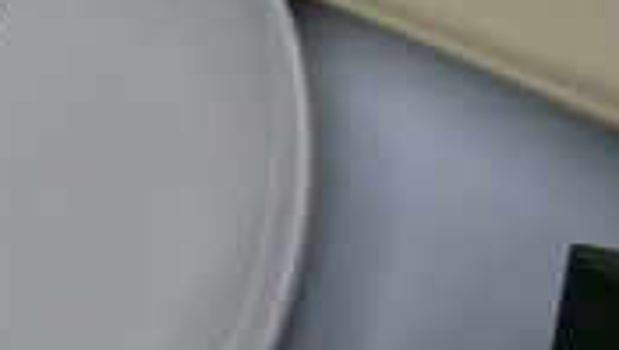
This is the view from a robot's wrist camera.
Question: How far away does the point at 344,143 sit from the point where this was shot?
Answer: Around 17.6 cm

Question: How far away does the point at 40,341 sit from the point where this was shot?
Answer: Around 19.8 cm

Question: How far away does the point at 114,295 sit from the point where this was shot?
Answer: Around 19.0 cm

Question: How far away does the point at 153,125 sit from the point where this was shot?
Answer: Around 20.3 cm

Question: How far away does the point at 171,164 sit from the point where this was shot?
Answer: Around 19.5 cm

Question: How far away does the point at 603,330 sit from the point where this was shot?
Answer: Around 9.4 cm

